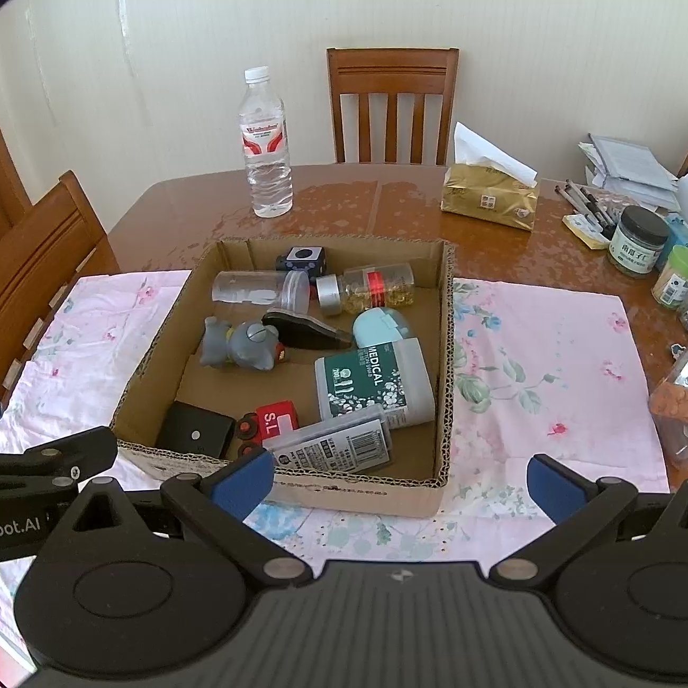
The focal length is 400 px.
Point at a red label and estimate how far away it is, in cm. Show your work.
Position in the image: (375, 280)
Opposite edges: (373, 271), (379, 306)
Span in the image = √((379 - 373)² + (306 - 271)²) = 36 px
Physical span ≈ 3.4 cm
Depth = focal length · physical span / span in the image = 400 · 3.4 / 36 = 37.8 cm
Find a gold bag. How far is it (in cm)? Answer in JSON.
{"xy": [478, 192], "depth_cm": 49.3}
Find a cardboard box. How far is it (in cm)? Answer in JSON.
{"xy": [407, 486], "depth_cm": 22.6}
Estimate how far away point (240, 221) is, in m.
0.527
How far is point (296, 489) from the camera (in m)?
0.250
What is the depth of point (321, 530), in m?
0.281
